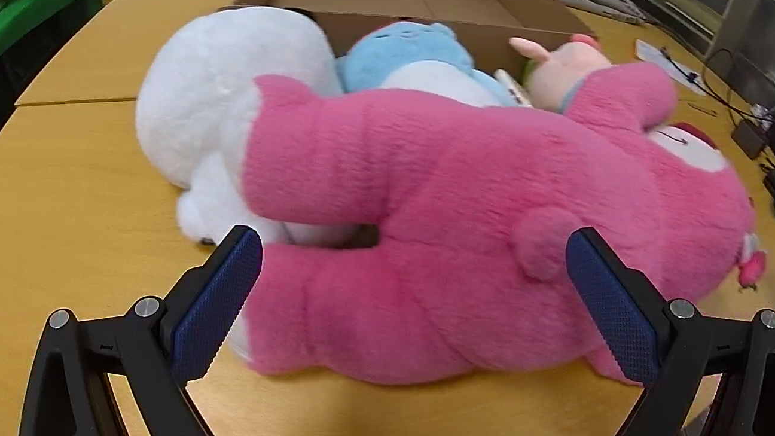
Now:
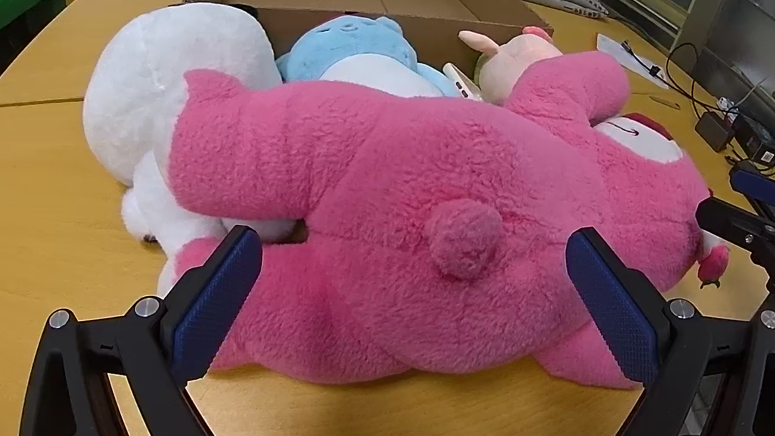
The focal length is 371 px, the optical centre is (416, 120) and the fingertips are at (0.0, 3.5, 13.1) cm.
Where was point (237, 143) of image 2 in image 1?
[316, 151]
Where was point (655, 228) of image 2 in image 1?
[702, 233]
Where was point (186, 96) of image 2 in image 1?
[260, 103]
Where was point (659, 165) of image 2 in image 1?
[707, 173]
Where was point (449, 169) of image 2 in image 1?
[531, 178]
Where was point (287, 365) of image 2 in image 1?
[357, 367]
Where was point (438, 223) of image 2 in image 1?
[527, 230]
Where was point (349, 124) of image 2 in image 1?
[430, 133]
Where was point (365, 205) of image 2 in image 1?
[451, 213]
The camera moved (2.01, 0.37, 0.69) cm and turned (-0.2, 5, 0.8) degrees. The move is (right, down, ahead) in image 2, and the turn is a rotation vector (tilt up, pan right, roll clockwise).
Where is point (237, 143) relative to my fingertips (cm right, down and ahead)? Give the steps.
Match in image 1: (316, 151)
Lens distortion: too large to triangulate
Depth: about 14.9 cm
Right of the camera: about -7.8 cm
Down from the camera: about 1.0 cm
From the fingertips = (right, down, depth) - fingertips = (-7.8, 1.0, 14.9) - (0.0, 3.5, 13.1) = (-7.8, -2.5, 1.8) cm
Between the fingers? no
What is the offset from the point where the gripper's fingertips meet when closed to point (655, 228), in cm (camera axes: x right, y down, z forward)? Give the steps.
Match in image 1: (702, 233)
Lens distortion: too large to triangulate
Depth: about 17.2 cm
Right of the camera: about 13.6 cm
Down from the camera: about 6.2 cm
From the fingertips = (right, down, depth) - fingertips = (13.6, 6.2, 17.2) - (0.0, 3.5, 13.1) = (13.6, 2.7, 4.1) cm
Between the fingers? no
